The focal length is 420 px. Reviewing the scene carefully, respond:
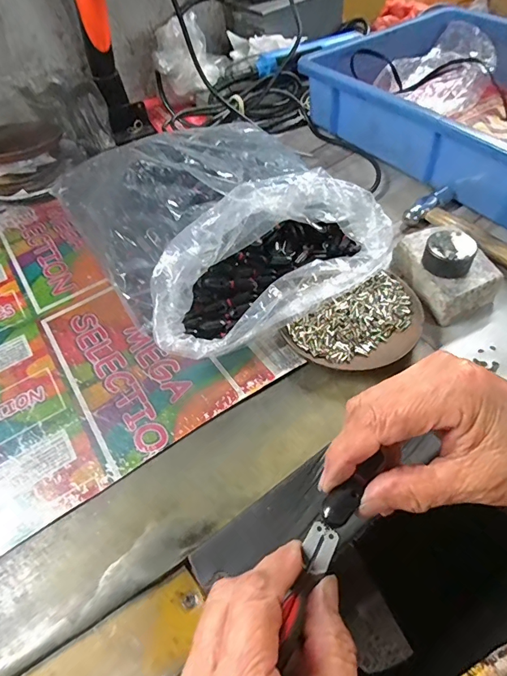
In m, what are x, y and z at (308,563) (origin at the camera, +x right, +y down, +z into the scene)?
(0.025, 0.102, 0.191)

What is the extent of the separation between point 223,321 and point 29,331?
0.178 m

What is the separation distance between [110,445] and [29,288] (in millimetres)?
204

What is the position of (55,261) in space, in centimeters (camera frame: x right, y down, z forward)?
(-20.6, -8.0, 43.7)

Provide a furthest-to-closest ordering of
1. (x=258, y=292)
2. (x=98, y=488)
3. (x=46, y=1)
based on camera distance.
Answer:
(x=46, y=1) > (x=258, y=292) > (x=98, y=488)

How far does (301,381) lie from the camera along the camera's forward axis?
327 millimetres

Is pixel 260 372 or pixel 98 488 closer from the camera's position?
pixel 98 488

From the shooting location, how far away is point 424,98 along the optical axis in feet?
1.849

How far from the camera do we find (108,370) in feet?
1.136

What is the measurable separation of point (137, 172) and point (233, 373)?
213 millimetres

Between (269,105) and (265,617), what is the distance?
59.8 cm

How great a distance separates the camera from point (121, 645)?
0.227m

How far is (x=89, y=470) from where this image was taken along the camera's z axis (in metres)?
0.292

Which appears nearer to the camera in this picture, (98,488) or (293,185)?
(98,488)

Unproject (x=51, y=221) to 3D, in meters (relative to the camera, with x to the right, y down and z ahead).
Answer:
(-0.231, -0.133, 0.482)

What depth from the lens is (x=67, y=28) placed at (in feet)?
1.732

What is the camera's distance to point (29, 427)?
31.9 cm

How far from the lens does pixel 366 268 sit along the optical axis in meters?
0.356

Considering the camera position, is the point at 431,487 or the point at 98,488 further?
the point at 98,488

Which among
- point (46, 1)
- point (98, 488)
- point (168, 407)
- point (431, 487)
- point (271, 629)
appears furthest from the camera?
point (46, 1)

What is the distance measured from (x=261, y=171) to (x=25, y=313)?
0.265 metres

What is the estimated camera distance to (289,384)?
32.6 cm

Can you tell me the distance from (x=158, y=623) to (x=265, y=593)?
11.3 centimetres
